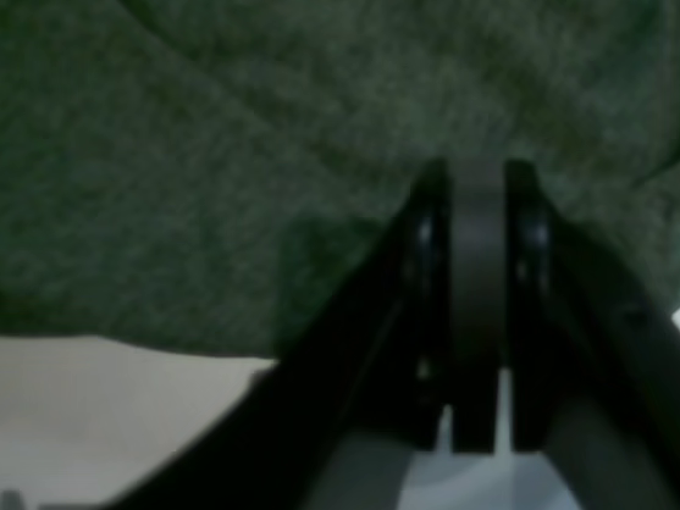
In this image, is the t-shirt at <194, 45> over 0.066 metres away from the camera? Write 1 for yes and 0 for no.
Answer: 1
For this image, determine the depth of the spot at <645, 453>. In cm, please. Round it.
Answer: Roughly 6 centimetres
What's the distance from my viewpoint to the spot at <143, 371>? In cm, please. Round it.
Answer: Roughly 15 centimetres
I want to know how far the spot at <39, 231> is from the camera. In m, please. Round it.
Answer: Roughly 0.15 metres
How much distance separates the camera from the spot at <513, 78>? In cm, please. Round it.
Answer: Roughly 13 centimetres
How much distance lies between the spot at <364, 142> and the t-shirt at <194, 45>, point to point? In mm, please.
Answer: Roughly 36 millimetres
